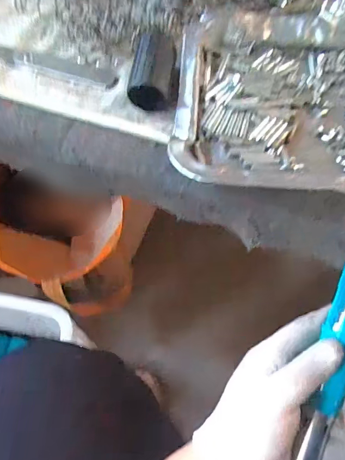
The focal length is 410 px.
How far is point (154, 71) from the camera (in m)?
0.33
